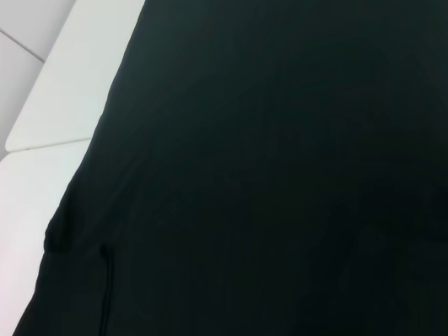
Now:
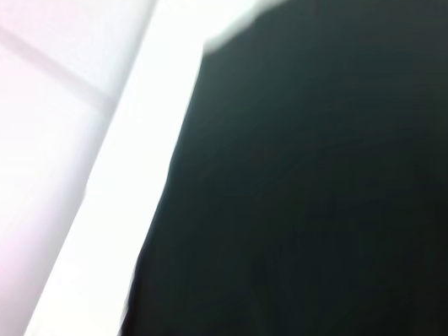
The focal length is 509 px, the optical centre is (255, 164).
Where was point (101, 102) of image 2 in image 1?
[40, 26]
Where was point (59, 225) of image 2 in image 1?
out of view
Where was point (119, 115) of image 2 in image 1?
[60, 43]
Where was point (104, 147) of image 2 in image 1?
[40, 79]
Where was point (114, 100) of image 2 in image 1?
[55, 25]
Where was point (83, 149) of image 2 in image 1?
[15, 79]
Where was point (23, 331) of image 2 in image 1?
out of view
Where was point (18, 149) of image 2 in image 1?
out of view
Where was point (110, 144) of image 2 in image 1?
[47, 77]
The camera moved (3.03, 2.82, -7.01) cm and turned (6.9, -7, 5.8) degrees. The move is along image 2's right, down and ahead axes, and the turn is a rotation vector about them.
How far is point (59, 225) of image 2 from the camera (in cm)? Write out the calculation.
Same point in image 1: out of view, so can't triangulate
Depth by eye ≈ 93.1 cm
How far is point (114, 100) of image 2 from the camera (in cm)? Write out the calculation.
Same point in image 1: (55, 25)
Lens distortion: small
With the camera's turn undone = (55, 25) rotated by (-6.9, 7, -5.8) degrees = (118, 110)
Shift in y = 110 - 100 = 10 px
Pixels from centre = 110 - 164 = -54 px
Depth = (focal length × move down - pixels from centre × move ahead) / shift = (509 × 2.82 - (-54) × (-7.01)) / 10 = (1435.38 - 378.54) / 10 = 1056.84 / 10 = 105.7 cm
